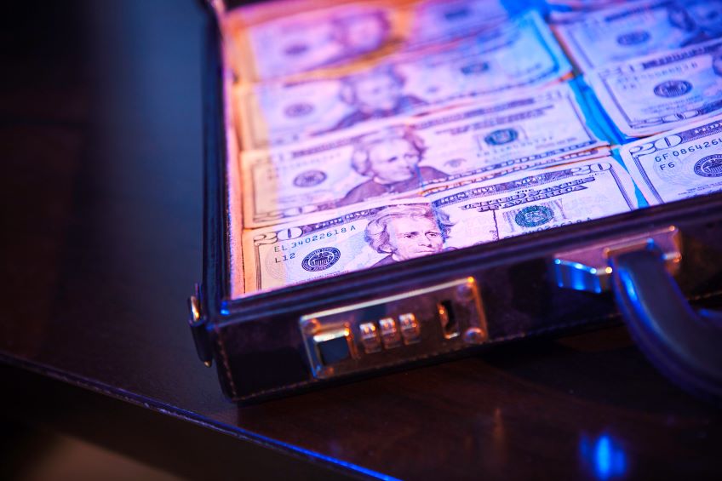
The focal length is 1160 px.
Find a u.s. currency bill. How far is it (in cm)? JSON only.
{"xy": [433, 222], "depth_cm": 45.3}
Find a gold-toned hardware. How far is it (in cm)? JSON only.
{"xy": [599, 254], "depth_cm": 38.8}
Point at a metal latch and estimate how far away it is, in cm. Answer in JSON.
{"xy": [394, 329], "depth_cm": 39.8}
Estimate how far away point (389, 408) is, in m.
0.41
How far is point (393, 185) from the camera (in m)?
0.49
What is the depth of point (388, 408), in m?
0.41
